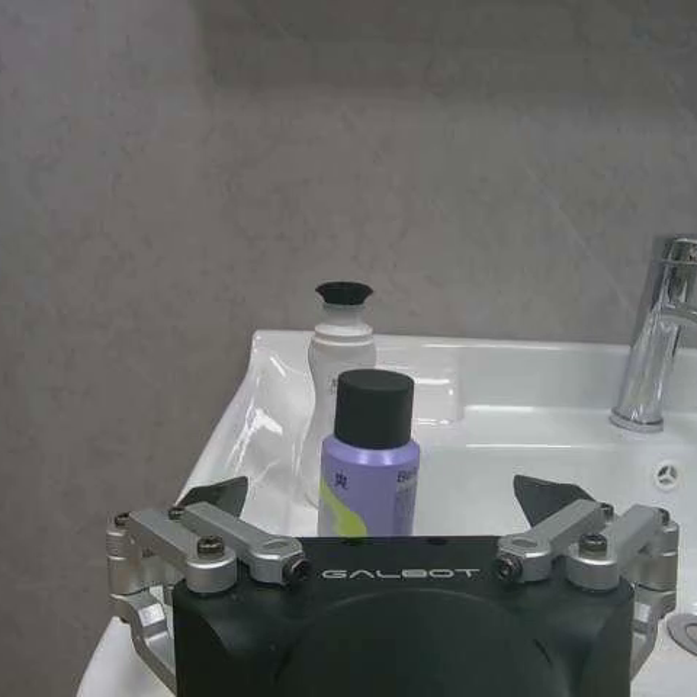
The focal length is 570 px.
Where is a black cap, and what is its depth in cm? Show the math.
Pixel: (336, 291)
Edges: (320, 294), (371, 294)
Apparent size = 371 - 320 = 51 px
Real size ≈ 3.1 cm
Distance from the camera = focal length * real size / apparent size = 570 * 3.1 / 51 = 34.6 cm
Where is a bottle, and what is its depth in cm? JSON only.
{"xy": [341, 344], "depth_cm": 34.6}
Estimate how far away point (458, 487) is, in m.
0.497
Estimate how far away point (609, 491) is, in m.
0.517
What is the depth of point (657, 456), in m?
0.525
